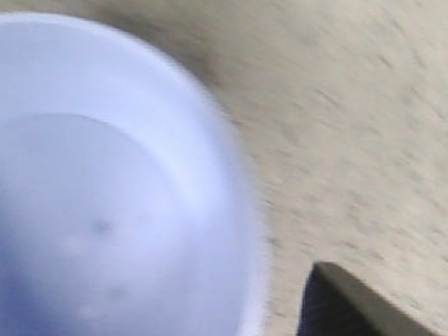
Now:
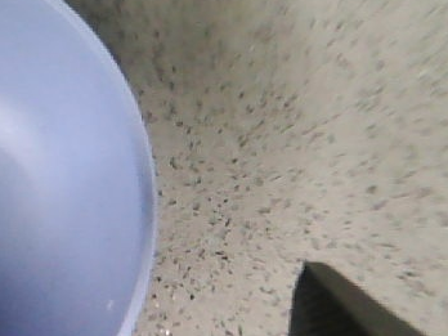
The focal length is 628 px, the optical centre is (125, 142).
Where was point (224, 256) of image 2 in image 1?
[277, 242]
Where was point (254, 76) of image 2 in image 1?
[300, 76]
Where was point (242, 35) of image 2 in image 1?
[288, 39]
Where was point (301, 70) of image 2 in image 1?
[345, 69]
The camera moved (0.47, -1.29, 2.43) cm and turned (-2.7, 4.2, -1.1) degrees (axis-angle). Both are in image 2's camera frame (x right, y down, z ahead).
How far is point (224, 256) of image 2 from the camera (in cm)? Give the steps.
In image 1: (277, 242)
Lens distortion: small
Without the rotation = (277, 242) rotated by (2.7, -4.2, 1.1) degrees = (227, 213)
Disparity in y = 213 - 256 = -43 px
Pixels from centre = 213 - 142 = 71 px
Depth = (focal length × move down - pixels from centre × move ahead) / disparity = (628 × (-1.29) - 71 × 2.43) / (-43) = (-810.12 - 172.53) / (-43) = -982.65 / (-43) = 22.9 cm
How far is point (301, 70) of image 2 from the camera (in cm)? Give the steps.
In image 1: (345, 69)
Lens distortion: small
Without the rotation = (345, 69) rotated by (2.7, -4.2, 1.1) degrees = (297, 45)
Disparity in y = 45 - 70 = -25 px
Pixels from centre = 45 - 142 = -97 px
Depth = (focal length × move down - pixels from centre × move ahead) / disparity = (628 × (-1.29) - (-97) × 2.43) / (-25) = (-810.12 - (-235.71)) / (-25) = -574.41 / (-25) = 23.0 cm
